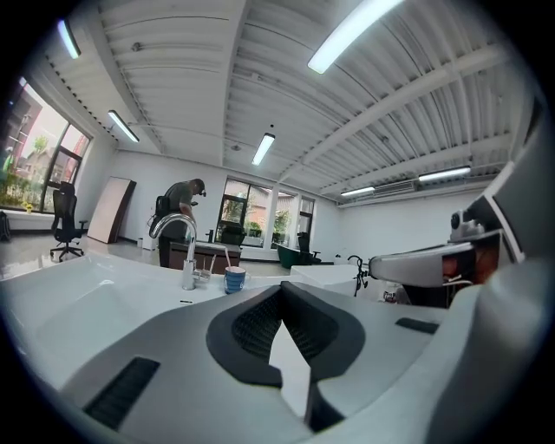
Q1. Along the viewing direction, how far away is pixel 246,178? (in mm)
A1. around 3701 mm

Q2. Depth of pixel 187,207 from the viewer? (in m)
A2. around 1.317 m

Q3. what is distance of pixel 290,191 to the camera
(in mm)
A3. around 4250 mm

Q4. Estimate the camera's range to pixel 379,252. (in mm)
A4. around 3386 mm

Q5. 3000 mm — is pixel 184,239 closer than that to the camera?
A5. yes

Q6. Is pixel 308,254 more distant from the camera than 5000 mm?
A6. no

